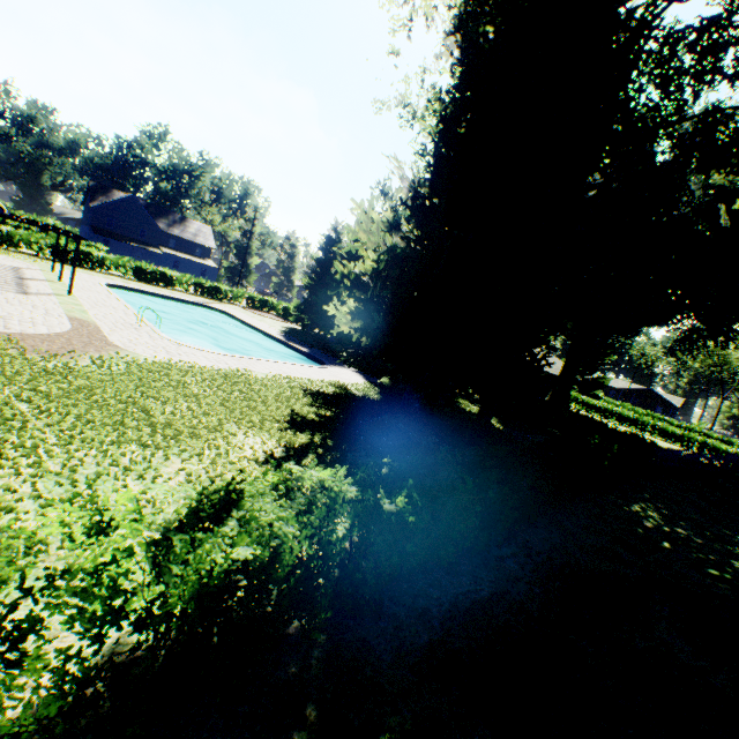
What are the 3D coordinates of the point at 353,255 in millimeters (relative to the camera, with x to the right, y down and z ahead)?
(-1474, -10754, 34938)

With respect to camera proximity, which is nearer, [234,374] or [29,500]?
[29,500]

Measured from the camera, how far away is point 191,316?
35.3 meters

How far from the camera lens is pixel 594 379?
205 feet

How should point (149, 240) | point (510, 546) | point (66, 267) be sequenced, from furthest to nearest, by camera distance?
point (149, 240) > point (66, 267) > point (510, 546)

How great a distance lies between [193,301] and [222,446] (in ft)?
101

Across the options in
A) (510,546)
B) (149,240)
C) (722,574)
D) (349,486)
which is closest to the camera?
(349,486)

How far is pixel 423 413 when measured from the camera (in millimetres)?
17969

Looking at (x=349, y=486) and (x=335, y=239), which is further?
(x=335, y=239)

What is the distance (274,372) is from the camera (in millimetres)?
17391

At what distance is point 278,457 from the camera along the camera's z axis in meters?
8.96

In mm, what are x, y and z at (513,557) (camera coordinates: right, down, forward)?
(3047, 3977, 7832)

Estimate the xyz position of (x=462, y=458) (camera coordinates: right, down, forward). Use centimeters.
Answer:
(195, 187, 774)

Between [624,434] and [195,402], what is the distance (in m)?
21.1

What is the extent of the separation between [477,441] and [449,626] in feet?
33.3

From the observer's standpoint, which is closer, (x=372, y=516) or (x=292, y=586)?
(x=292, y=586)

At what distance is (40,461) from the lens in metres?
6.12

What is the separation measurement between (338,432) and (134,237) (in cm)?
7343

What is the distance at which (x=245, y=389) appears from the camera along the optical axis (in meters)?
13.0

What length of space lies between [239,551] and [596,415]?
180 feet

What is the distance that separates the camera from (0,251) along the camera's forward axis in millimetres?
28547

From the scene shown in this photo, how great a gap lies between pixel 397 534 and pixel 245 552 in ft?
8.35

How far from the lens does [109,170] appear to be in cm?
7250
